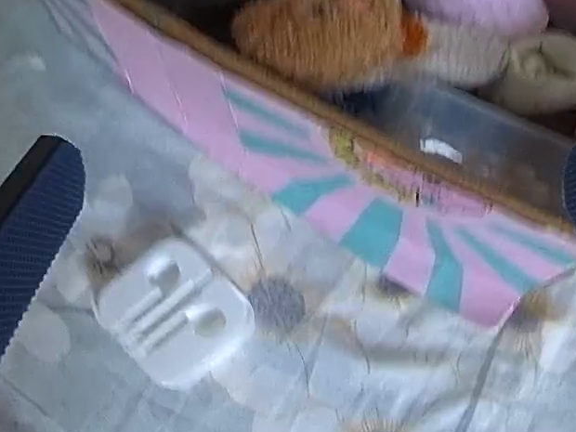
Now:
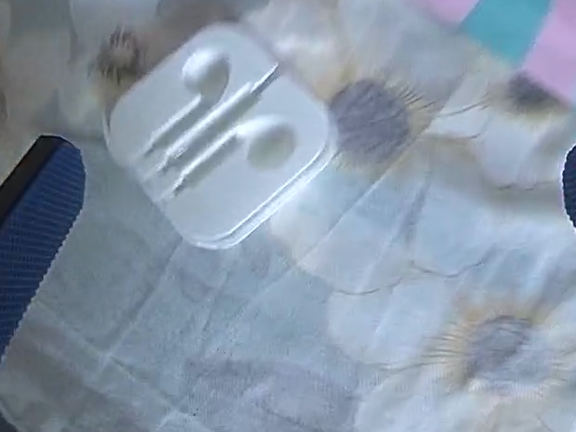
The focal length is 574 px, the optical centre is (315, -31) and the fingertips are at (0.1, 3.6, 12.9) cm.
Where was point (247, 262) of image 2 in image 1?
[196, 396]
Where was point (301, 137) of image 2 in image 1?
[229, 317]
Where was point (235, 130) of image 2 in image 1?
[184, 312]
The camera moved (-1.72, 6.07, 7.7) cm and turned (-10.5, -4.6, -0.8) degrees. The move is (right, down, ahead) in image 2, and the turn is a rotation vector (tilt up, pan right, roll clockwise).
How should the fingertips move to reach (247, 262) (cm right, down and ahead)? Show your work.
Same point in image 1: (196, 396)
Lens distortion: too large to triangulate
Depth ≈ 15.8 cm
Right of the camera ≈ -2.1 cm
Down from the camera ≈ 9.0 cm
From the fingertips = (right, down, depth) - fingertips = (-2.1, 9.0, 15.8) - (0.1, 3.6, 12.9) = (-2.2, 5.4, 2.9) cm
Is that point where the fingertips would close? no
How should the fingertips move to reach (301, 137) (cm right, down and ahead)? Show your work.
Same point in image 1: (229, 317)
Lens distortion: too large to triangulate
Depth ≈ 17.1 cm
Right of the camera ≈ -0.4 cm
Down from the camera ≈ 5.2 cm
From the fingertips = (right, down, depth) - fingertips = (-0.4, 5.2, 17.1) - (0.1, 3.6, 12.9) = (-0.5, 1.6, 4.2) cm
Is that point where the fingertips would close? no
